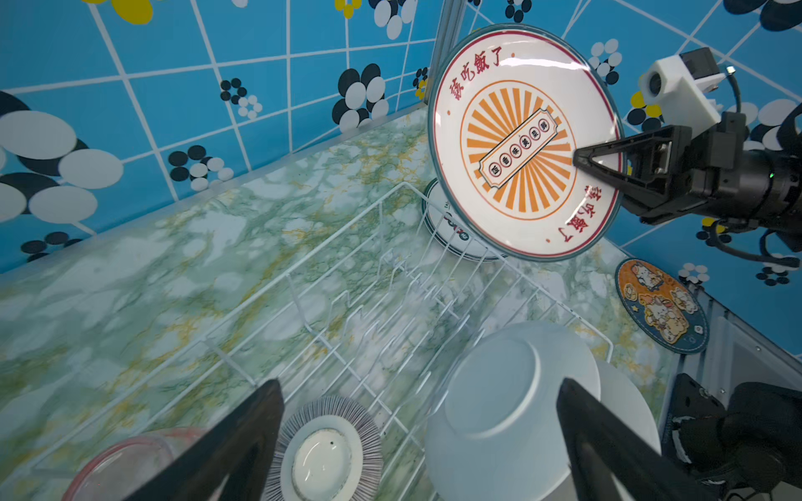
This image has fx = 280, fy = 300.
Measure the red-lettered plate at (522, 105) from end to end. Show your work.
Physical size: about 19.6 cm
Opposite edges: (518, 256), (530, 27)
Size in pixels = sqrt((530 - 518)^2 + (256 - 27)^2) = 229 px
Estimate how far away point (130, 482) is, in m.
0.192
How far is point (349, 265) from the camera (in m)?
0.445
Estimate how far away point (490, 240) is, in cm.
24.1
